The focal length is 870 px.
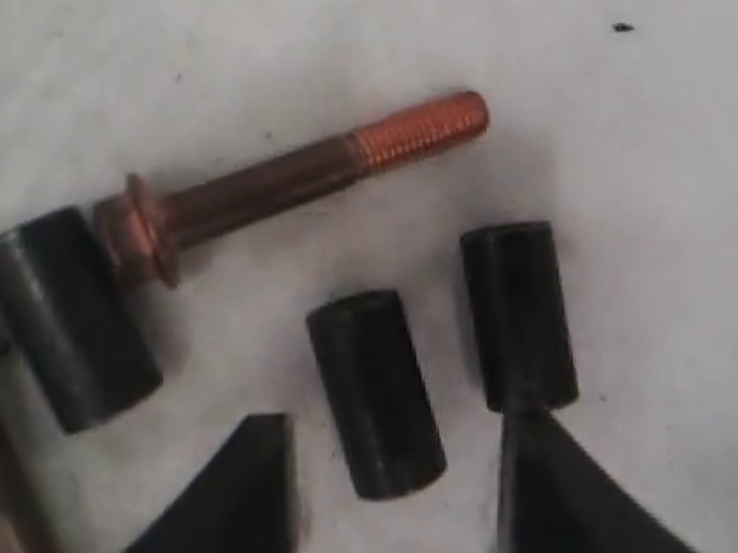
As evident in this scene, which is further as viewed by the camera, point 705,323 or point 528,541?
point 705,323

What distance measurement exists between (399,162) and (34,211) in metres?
0.065

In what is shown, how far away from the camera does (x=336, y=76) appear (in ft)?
0.528

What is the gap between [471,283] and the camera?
0.165 metres

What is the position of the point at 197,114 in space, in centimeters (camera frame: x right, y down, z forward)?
(-3.1, -2.9, 15.6)

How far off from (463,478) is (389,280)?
0.139 ft

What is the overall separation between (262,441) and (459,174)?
3.16 inches

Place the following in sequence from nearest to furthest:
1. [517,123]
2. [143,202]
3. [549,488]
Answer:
[549,488]
[143,202]
[517,123]

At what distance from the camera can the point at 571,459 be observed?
9.9cm

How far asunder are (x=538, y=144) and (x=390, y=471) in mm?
70

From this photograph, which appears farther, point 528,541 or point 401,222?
point 401,222

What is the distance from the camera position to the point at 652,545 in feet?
0.271

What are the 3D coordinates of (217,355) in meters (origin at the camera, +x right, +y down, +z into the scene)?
(-0.028, 0.014, 0.160)

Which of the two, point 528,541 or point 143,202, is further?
point 143,202

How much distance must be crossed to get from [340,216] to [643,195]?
0.065 meters

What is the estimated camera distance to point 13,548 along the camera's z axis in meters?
0.149

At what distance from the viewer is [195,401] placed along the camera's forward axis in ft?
0.526

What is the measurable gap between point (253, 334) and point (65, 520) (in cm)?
4.5

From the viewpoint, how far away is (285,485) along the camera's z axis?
10.7 cm

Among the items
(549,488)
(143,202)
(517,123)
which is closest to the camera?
(549,488)

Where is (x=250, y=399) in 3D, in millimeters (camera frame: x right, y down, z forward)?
(-22, 23, 163)

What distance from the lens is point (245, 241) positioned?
0.160 m

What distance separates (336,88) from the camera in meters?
0.161
